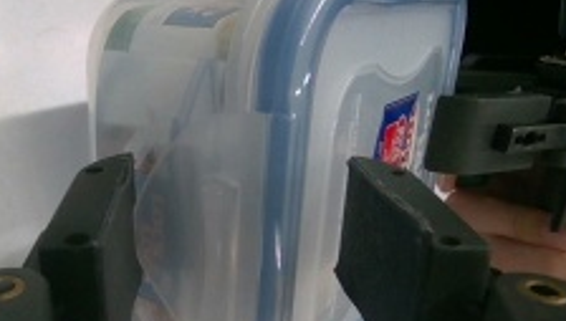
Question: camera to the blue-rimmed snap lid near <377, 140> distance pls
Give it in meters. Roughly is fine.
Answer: 0.14

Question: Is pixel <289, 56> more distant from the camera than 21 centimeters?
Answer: No.

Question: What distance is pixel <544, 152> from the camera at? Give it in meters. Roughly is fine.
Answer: 0.19

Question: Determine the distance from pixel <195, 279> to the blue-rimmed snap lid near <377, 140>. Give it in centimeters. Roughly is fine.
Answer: 6

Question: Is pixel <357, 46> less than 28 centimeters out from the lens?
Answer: Yes.

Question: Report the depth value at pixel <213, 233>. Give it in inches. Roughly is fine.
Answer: 4

